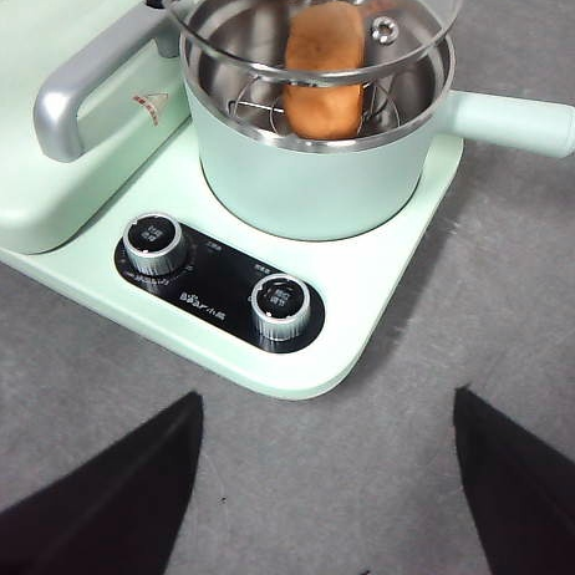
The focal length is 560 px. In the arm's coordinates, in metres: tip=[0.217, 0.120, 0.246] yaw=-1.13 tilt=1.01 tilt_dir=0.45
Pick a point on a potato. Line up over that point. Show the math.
Potato: pixel (325, 110)
Spot straight below the gripper: below the picture
Error right in the picture ≈ -0.003 m
Error up in the picture ≈ 0.221 m
Picture right, in the arm's axes = (cos(yaw), sin(yaw)) = (cos(-1.13), sin(-1.13)) = (0.427, -0.904)
Picture up, in the arm's axes = (-sin(yaw), cos(yaw)) = (0.904, 0.427)
Move = error right × picture right + error up × picture up = -0.003 × (0.427, -0.904) + 0.221 × (0.904, 0.427) = (0.199, 0.097) m
Target = tip + move = (0.217, 0.120) + (0.199, 0.097) = (0.416, 0.217) m
Distance to move = √(0.199² + 0.097²) = 0.221 m
Lined up before moving (within 0.02 m)? 0.221 ≥ 0.02, so no
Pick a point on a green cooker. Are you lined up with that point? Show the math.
Green cooker: pixel (350, 308)
Spot straight below the gripper: below the picture
Error right in the picture ≈ 0.014 m
Error up in the picture ≈ 0.132 m
Picture right, in the arm's axes = (cos(yaw), sin(yaw)) = (cos(-1.13), sin(-1.13)) = (0.427, -0.904)
Picture up, in the arm's axes = (-sin(yaw), cos(yaw)) = (0.904, 0.427)
Move = error right × picture right + error up × picture up = 0.014 × (0.427, -0.904) + 0.132 × (0.904, 0.427) = (0.125, 0.044) m
Target = tip + move = (0.217, 0.120) + (0.125, 0.044) = (0.342, 0.164) m
Distance to move = √(0.125² + 0.044²) = 0.133 m
Lined up (within 0.02 m)? 0.133 ≥ 0.02, so no
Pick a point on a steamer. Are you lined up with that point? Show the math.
Steamer: pixel (314, 163)
Spot straight below the gripper: below the picture
Error right in the picture ≈ -0.008 m
Error up in the picture ≈ 0.172 m
Picture right, in the arm's axes = (cos(yaw), sin(yaw)) = (cos(-1.13), sin(-1.13)) = (0.427, -0.904)
Picture up, in the arm's axes = (-sin(yaw), cos(yaw)) = (0.904, 0.427)
Move = error right × picture right + error up × picture up = -0.008 × (0.427, -0.904) + 0.172 × (0.904, 0.427) = (0.152, 0.081) m
Target = tip + move = (0.217, 0.120) + (0.152, 0.081) = (0.369, 0.201) m
Distance to move = √(0.152² + 0.081²) = 0.172 m
Lined up (within 0.02 m)? 0.172 ≥ 0.02, so no
